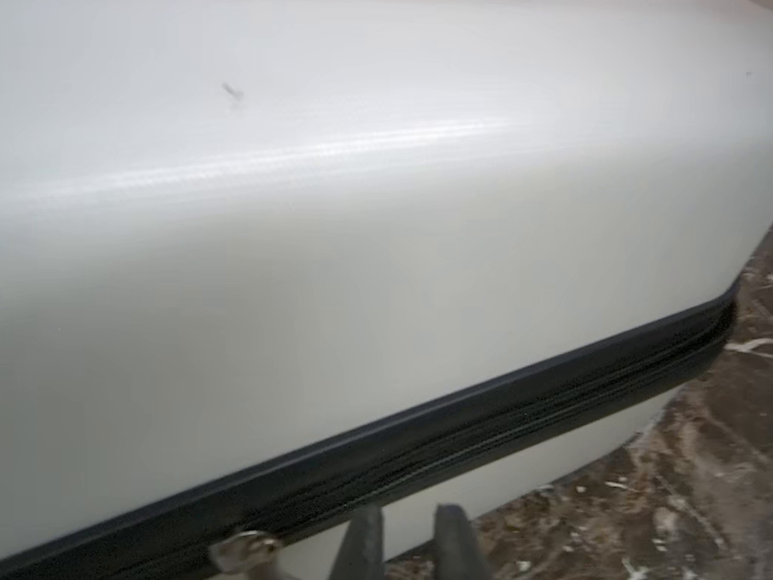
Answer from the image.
Query: Please find the distance between the small white glossy hard-shell suitcase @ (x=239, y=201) and the gripper's fingertips.
Result: About 7cm straight-line.
